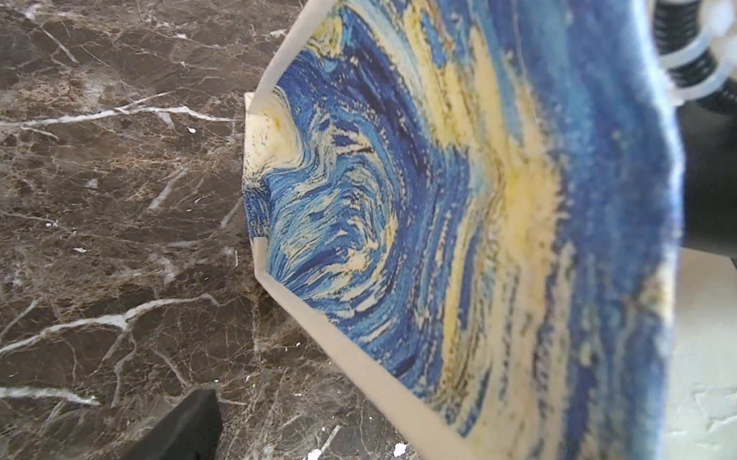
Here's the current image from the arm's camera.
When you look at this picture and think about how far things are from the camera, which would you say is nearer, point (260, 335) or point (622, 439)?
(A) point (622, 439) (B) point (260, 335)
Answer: (A)
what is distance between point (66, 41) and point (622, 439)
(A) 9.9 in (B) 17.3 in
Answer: (B)
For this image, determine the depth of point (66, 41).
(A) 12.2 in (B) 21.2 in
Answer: (A)
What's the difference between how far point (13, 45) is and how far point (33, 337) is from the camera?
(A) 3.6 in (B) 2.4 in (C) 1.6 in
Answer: (B)
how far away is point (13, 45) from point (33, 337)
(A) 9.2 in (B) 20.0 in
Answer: (A)
